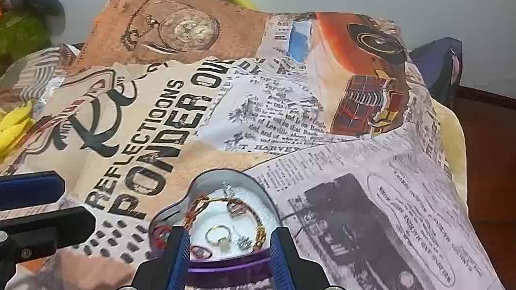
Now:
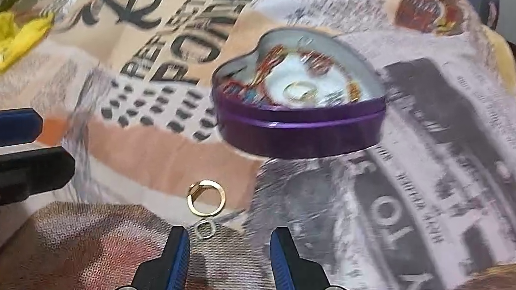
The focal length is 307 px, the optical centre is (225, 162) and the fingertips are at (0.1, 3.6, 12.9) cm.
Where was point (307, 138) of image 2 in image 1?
[220, 276]
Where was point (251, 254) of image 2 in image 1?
out of view
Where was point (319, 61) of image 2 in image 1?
[236, 206]
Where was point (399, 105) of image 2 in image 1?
[312, 230]
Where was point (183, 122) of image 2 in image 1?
[133, 254]
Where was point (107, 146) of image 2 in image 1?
[76, 274]
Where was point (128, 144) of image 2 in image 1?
[91, 272]
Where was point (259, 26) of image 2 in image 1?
[200, 155]
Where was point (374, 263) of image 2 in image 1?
out of view
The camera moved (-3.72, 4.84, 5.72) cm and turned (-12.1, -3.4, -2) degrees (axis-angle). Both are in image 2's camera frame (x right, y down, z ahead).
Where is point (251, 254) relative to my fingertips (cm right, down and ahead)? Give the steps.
In image 1: out of view, so can't triangulate
Depth by eye ≈ 13.9 cm
Right of the camera ≈ 1.2 cm
Down from the camera ≈ 4.4 cm
Offset = (right, down, depth) - fingertips = (1.2, 4.4, 13.9) - (0.1, 3.6, 12.9) = (1.1, 0.8, 1.0) cm
Would the fingertips close on that exact spot? maybe
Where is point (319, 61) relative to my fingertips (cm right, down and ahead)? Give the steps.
In image 1: (236, 206)
Lens distortion: too large to triangulate
Depth by eye ≈ 18.8 cm
Right of the camera ≈ 6.3 cm
Down from the camera ≈ -6.6 cm
Offset = (right, down, depth) - fingertips = (6.3, -6.6, 18.8) - (0.1, 3.6, 12.9) = (6.2, -10.2, 5.9) cm
Would the fingertips close on that exact spot? no
